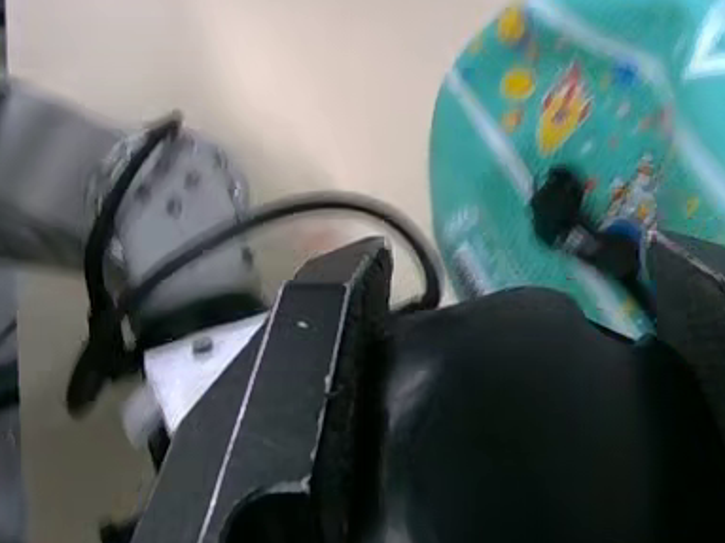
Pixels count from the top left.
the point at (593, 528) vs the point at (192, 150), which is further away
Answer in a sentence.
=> The point at (192, 150) sits farther back.
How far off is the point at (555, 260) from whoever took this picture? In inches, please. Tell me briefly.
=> Approximately 9.1 in.
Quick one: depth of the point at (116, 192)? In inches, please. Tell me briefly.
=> 10.2 in.
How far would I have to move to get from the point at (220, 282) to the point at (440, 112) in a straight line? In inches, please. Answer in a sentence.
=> It's about 4.0 in.
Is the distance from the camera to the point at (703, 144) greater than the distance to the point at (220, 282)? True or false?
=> false
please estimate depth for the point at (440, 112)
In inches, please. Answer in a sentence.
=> The depth is 10.8 in.
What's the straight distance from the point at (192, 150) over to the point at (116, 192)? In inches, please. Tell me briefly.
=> Straight line: 1.3 in.
